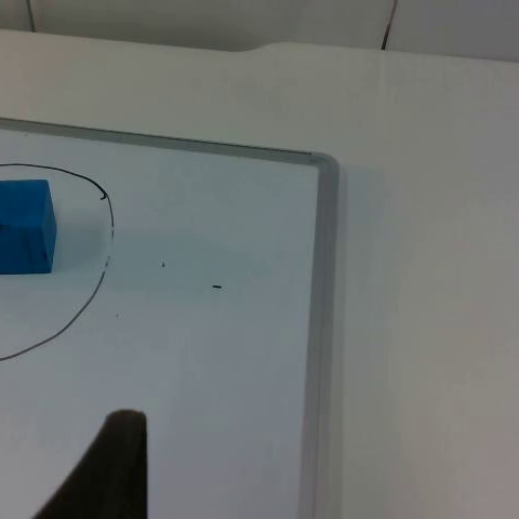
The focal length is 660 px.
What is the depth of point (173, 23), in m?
0.739
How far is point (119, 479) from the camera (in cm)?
9.1
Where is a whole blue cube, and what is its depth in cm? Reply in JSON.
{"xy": [14, 221], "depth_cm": 45.2}
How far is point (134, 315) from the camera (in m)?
0.463
